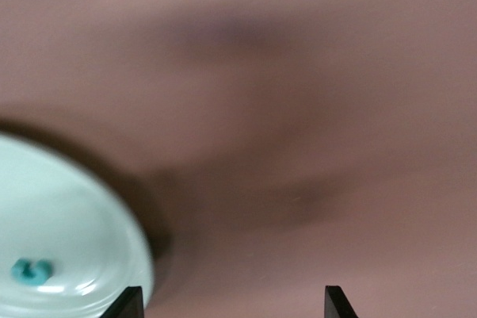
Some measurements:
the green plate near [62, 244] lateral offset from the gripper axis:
Left: 13.2 centimetres.
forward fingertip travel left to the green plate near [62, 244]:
6.2 centimetres.
